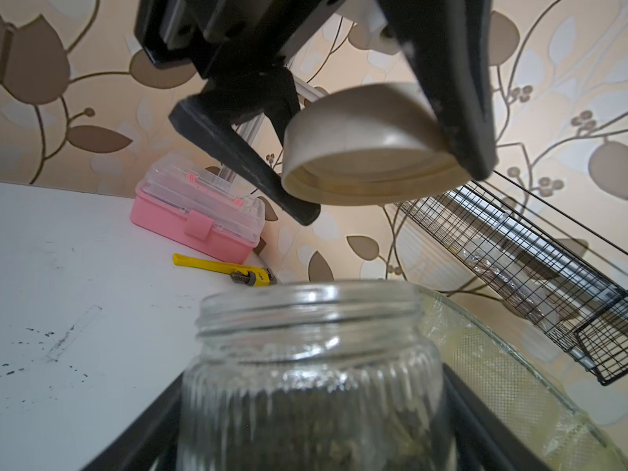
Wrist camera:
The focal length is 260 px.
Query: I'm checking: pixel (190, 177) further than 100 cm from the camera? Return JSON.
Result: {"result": false}
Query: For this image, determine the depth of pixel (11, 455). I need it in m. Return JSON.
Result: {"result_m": 0.234}
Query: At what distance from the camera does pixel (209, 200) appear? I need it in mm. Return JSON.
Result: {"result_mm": 579}
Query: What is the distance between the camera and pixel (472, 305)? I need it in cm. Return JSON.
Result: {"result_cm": 51.1}
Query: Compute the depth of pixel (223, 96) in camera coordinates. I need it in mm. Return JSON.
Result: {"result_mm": 125}
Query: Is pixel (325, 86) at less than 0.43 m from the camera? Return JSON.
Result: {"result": false}
